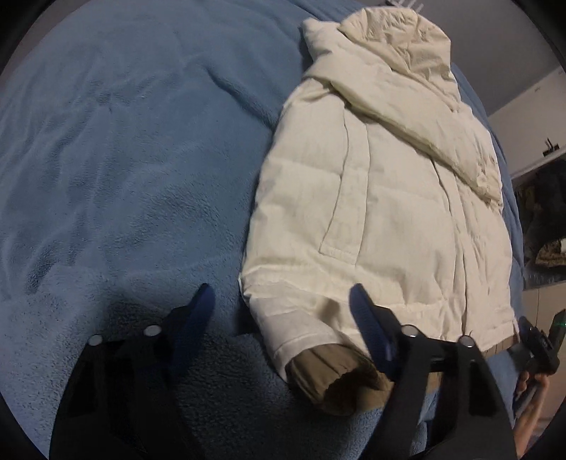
Calculate the distance from the surface at 144,211 to the surface at 355,301. I need it in meters.

0.172

what is distance of the surface at 444,182 to the camera
I need it in meters.

0.229

Quick one: depth of the surface at 355,301? I need it in meters.

0.108

Okay, the surface at 462,276 versus the surface at 144,211: which one's closer to the camera?

surface at 144,211

How far apart are the surface at 444,182 and the surface at 324,272 in real space, point to point? I need it in meters.

0.219

Does the camera see the surface at 324,272 at a greater distance than the surface at 319,375?

Yes.

what is distance of the surface at 283,240 to the camera
I need it in meters.

0.167

